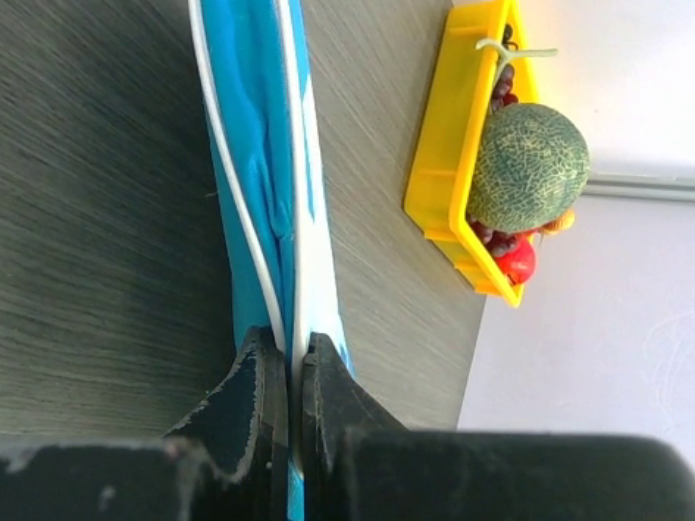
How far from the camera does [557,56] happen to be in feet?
2.253

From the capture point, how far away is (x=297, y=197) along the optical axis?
138mm

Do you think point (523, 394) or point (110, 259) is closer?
point (110, 259)

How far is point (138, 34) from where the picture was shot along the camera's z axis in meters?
0.248

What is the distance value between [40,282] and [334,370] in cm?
16.2

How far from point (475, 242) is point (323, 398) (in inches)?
19.21

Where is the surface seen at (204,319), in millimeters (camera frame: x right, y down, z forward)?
(-79, 32, 313)

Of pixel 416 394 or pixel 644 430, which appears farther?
pixel 644 430

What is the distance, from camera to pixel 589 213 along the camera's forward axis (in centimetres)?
94.4

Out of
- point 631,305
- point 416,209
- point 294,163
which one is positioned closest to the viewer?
point 294,163

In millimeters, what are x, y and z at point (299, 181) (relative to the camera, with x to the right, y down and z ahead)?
(-12, -19, 139)

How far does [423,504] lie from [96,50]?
0.807 ft

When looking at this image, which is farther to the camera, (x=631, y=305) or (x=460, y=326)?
(x=631, y=305)

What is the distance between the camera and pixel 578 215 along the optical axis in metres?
0.951

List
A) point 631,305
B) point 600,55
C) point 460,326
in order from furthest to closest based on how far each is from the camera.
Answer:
point 631,305, point 460,326, point 600,55

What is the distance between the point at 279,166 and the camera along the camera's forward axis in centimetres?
14.3

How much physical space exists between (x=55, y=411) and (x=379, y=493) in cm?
23.9

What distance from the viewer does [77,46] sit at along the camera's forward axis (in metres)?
0.221

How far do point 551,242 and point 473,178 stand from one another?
47.0 centimetres

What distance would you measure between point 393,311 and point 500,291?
225 mm

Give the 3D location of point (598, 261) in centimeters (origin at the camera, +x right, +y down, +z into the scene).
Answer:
(38.5, 0.3, 91.4)

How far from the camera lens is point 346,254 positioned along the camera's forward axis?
459mm

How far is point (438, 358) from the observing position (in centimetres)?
73.4
